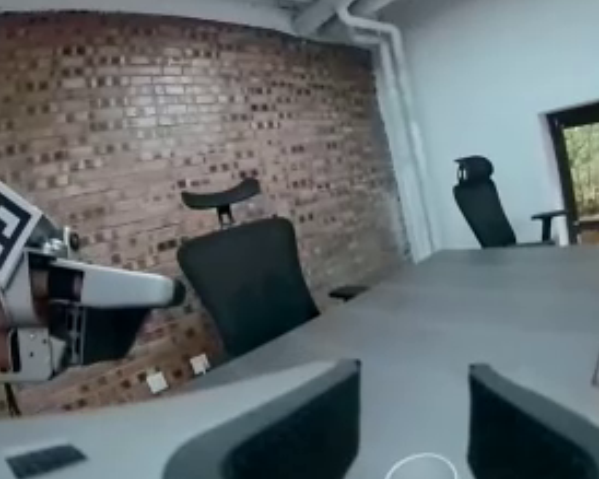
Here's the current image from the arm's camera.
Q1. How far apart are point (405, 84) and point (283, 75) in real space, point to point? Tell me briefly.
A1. Straight line: 0.90 metres.

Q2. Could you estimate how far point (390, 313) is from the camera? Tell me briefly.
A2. About 0.91 metres.

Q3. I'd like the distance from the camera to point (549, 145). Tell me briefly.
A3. Somewhere near 1.70 metres.

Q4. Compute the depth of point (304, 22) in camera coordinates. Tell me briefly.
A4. 2.16 metres or so.

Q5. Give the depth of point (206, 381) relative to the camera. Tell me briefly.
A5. 0.84 metres.

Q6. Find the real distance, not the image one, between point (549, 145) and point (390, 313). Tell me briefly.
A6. roughly 1.80 metres

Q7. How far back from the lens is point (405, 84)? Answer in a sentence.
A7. The depth is 2.17 metres.

